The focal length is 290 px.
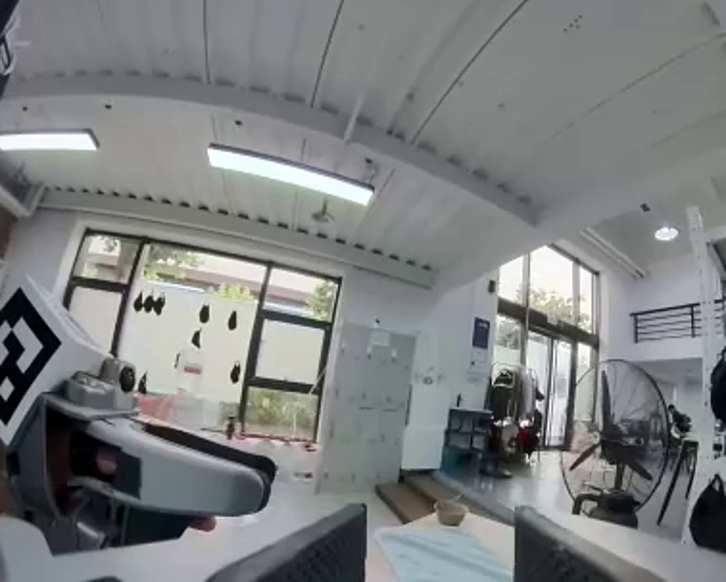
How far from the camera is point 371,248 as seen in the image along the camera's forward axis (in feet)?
12.537

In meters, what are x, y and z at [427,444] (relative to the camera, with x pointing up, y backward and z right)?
(-1.778, -2.971, 0.700)

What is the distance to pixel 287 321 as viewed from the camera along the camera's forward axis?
3749 mm

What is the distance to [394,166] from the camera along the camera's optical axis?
2141 mm

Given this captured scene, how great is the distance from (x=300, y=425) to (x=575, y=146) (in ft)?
12.778

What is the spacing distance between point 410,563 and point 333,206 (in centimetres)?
302.7

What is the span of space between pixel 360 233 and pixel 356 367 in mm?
1557

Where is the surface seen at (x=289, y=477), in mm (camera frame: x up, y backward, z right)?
(-1834, -2590, -848)

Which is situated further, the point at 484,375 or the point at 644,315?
the point at 644,315

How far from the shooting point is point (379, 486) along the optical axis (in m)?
2.636

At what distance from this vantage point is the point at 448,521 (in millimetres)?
690

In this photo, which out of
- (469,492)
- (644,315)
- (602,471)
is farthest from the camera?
(644,315)

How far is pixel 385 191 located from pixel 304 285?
176.7 cm

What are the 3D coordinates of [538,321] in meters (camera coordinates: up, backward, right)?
(-0.462, -4.752, 3.268)

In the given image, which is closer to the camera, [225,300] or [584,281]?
[225,300]

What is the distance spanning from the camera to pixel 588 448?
3.277ft

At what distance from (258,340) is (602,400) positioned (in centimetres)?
355.6

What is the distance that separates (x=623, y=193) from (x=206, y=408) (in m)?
4.500

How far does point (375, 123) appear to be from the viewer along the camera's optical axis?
2040mm

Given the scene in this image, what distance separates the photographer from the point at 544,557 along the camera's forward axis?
0.171 ft

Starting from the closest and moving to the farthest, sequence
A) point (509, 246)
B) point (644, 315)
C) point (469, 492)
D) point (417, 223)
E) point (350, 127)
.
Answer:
point (350, 127)
point (469, 492)
point (509, 246)
point (417, 223)
point (644, 315)

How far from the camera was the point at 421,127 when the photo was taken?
197.2 cm

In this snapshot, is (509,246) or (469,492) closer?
(469,492)
